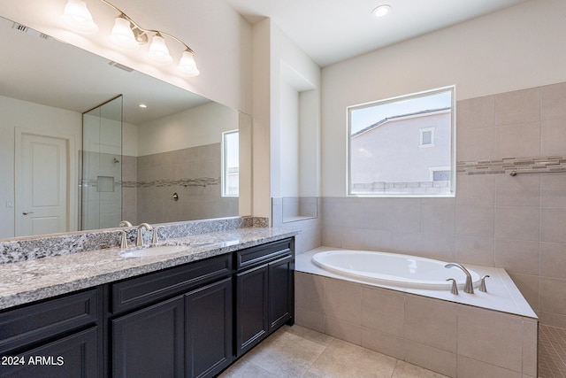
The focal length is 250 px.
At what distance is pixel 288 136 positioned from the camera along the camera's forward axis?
3.29 m

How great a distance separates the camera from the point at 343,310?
6.73ft

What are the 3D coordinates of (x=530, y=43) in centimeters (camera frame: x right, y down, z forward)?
(213, -125, 219)

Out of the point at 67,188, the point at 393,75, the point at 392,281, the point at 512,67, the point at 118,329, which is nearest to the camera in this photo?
the point at 118,329

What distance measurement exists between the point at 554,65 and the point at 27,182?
3.77 m

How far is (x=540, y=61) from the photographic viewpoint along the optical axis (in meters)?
2.16

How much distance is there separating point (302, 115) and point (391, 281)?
7.68ft

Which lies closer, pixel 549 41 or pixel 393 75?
pixel 549 41

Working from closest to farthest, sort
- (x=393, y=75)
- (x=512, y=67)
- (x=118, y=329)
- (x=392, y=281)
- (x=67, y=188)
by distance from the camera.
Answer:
(x=118, y=329) < (x=67, y=188) < (x=392, y=281) < (x=512, y=67) < (x=393, y=75)

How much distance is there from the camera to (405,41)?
109 inches

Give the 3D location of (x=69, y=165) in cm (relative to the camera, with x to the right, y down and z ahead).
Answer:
(-118, -13, 140)

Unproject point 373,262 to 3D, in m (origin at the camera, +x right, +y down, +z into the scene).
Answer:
(1.00, 0.81, 2.79)

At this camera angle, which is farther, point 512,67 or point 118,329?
point 512,67

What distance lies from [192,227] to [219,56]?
150 centimetres

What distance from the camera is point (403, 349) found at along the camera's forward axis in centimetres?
179

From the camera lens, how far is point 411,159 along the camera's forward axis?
2.84m

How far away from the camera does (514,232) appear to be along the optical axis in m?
2.25

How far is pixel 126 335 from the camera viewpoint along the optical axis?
1.12m

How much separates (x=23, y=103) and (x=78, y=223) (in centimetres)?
66

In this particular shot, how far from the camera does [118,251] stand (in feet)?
4.70

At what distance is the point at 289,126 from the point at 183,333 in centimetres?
259

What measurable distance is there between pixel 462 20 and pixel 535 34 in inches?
23.1
